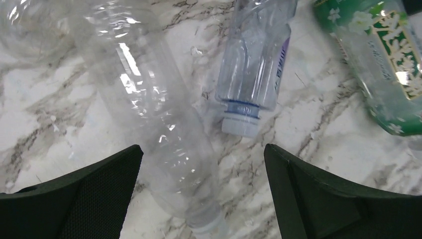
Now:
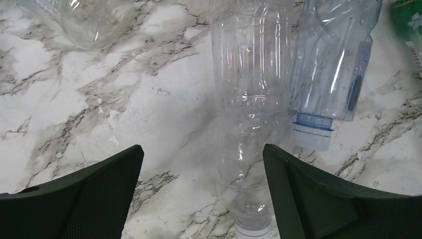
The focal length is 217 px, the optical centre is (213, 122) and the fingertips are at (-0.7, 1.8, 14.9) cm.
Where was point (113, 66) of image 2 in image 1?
[64, 80]
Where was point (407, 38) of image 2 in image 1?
[330, 30]
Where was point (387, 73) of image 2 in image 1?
[321, 61]
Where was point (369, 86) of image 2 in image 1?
[309, 74]
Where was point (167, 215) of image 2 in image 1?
[143, 226]
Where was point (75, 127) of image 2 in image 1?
[27, 151]
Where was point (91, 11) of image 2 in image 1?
[32, 24]
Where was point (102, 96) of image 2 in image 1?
[56, 113]
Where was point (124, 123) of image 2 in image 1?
[84, 138]
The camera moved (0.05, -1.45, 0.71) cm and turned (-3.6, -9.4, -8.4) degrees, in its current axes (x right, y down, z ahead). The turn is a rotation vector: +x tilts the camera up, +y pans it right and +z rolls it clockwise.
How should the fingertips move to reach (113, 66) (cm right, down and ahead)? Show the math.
In image 1: (64, 80)
Lens distortion: small
Without the rotation = (64, 80) rotated by (3.6, 9.4, 8.4) degrees = (117, 53)
Parallax in y = 53 - 66 = -13 px
Pixels from centre = 53 - 122 = -69 px
Depth = (focal length · move down - pixels from centre · move ahead) / parallax = (217 · (-1.45) - (-69) · 0.71) / (-13) = (-314.65 - (-48.99)) / (-13) = -265.66 / (-13) = 20.4 cm
Right of the camera = (x - centre x) · depth / focal length = (113 - 213) · 20.4 / 217 = -9.4 cm
Down from the camera = (y - centre y) · depth / focal length = (66 - 122) · 20.4 / 217 = -5.3 cm
Offset = (right, down, depth) - fingertips = (-9.4, -5.3, 20.4) - (-0.7, 1.8, 14.9) = (-8.7, -7.1, 5.5) cm
Between the fingers? no
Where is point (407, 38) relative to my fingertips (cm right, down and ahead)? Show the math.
In image 1: (330, 30)
Lens distortion: small
Without the rotation = (330, 30) rotated by (3.6, 9.4, 8.4) degrees = (401, 25)
Parallax in y = 25 - 38 = -13 px
Pixels from centre = 25 - 122 = -97 px
Depth = (focal length · move down - pixels from centre · move ahead) / parallax = (217 · (-1.45) - (-97) · 0.71) / (-13) = (-314.65 - (-68.87)) / (-13) = -245.78 / (-13) = 18.9 cm
Right of the camera ≈ 17.2 cm
Down from the camera ≈ -7.4 cm
Offset = (right, down, depth) - fingertips = (17.2, -7.4, 18.9) - (-0.7, 1.8, 14.9) = (17.9, -9.2, 4.0) cm
Between the fingers? no
